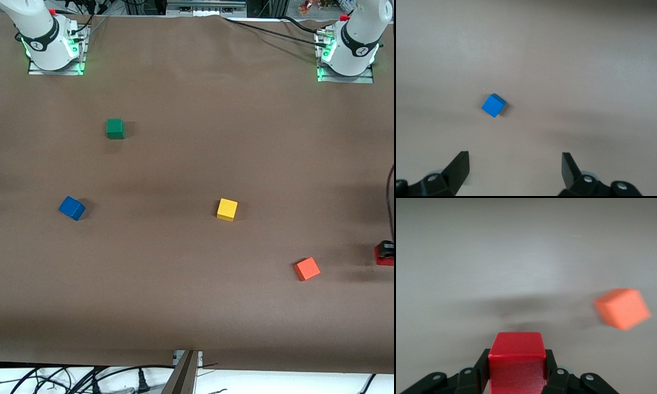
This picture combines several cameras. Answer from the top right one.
* **gripper-frame offset to the blue block at (x=493, y=106) (cm):** 8 to the left / 0 up / 30 forward
